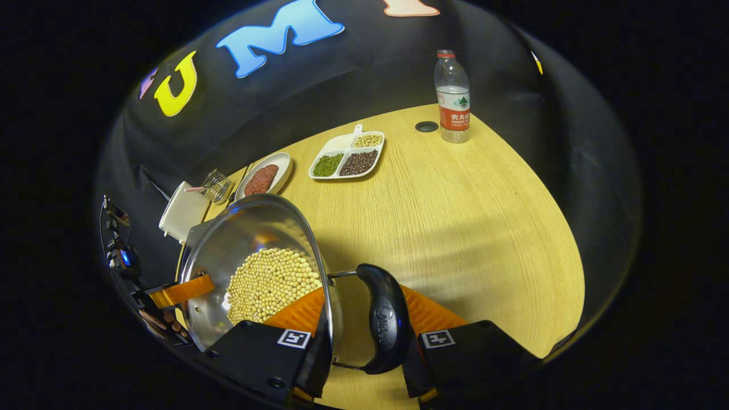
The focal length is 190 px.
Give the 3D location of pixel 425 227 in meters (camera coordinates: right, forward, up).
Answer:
(0.080, 0.232, -0.027)

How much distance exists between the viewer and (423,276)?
0.194 m

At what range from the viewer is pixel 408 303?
0.098 m

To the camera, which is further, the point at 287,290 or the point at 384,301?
the point at 287,290

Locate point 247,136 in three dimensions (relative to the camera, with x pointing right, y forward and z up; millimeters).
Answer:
(-419, 497, 294)

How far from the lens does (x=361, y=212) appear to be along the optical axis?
0.285m

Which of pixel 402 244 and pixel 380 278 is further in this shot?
pixel 402 244

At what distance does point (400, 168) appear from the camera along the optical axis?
31.4 centimetres

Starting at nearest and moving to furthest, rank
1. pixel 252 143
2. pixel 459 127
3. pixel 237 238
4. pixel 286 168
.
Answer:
pixel 237 238
pixel 459 127
pixel 286 168
pixel 252 143

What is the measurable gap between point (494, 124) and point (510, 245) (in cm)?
51.9

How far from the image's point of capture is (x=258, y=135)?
0.504m

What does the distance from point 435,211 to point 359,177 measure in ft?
0.525

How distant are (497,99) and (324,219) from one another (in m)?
0.635

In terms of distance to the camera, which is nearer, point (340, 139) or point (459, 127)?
point (459, 127)

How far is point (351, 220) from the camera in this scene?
11.11 inches

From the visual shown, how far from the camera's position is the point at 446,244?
20.9 centimetres

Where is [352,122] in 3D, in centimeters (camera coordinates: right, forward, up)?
(-3.9, 50.0, 30.2)

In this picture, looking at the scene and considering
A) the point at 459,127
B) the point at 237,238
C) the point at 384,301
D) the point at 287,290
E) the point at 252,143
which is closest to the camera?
the point at 384,301

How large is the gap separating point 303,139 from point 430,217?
0.507m

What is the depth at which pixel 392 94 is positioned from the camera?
1.390ft

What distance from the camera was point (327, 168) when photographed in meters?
0.373

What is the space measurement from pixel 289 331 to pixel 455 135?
39.2cm

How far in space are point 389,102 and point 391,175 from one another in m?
0.318
